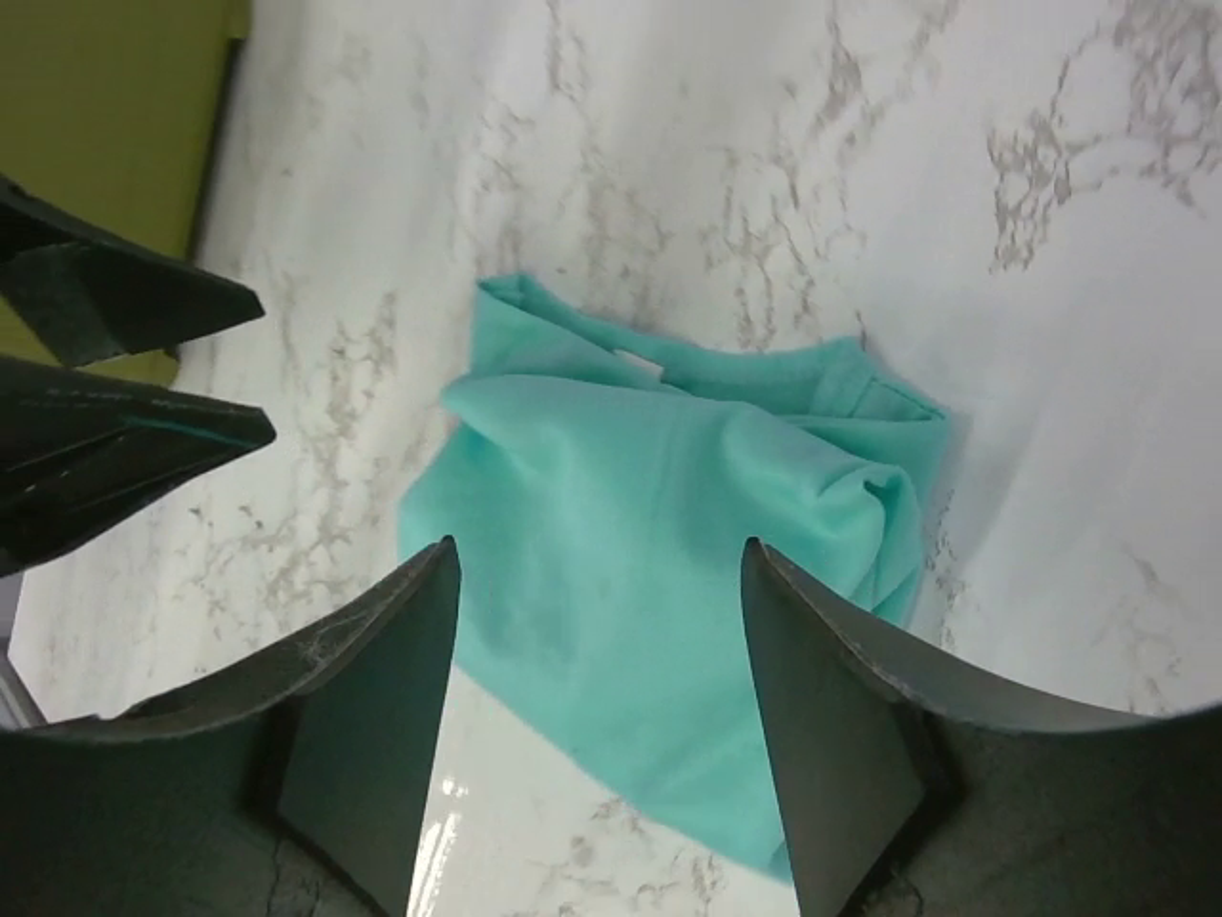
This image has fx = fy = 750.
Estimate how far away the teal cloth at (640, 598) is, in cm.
28.8
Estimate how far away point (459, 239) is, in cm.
39.7
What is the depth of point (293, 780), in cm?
7.2
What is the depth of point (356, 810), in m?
0.090
